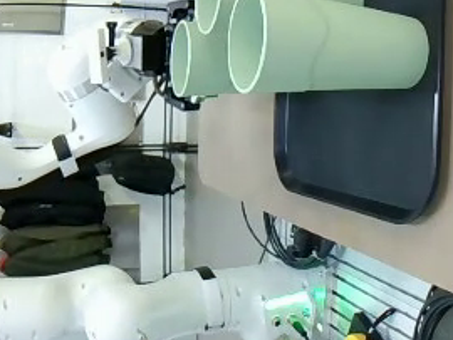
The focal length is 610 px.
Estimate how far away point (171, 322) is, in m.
0.955
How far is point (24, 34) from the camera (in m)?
3.897
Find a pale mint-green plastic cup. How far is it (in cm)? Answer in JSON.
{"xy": [294, 44], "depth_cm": 44.9}
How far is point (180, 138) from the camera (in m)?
4.375
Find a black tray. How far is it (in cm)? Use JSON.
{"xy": [358, 149], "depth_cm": 63.4}
